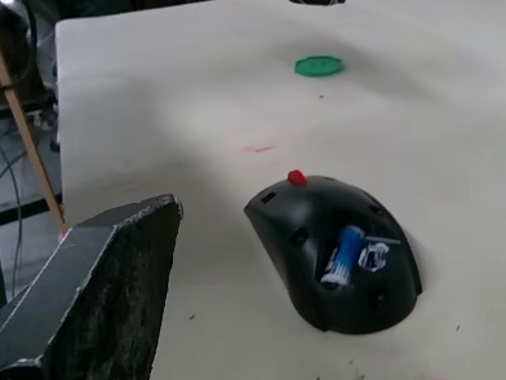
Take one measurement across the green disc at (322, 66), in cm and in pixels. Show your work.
Real span ≈ 4.6 cm
Edge pixels: (294, 66), (344, 66)
Span in pixels = 344 - 294 = 50 px
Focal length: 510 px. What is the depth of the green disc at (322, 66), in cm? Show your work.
Distance = focal length * real span / span in pixels = 510 * 4.6 / 50 = 46.9 cm
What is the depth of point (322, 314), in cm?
20.9
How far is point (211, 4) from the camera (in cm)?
79.5
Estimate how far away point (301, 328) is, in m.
0.214
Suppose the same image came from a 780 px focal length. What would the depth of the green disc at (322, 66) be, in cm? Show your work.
Distance = focal length * real span / span in pixels = 780 * 4.6 / 50 = 71.8 cm
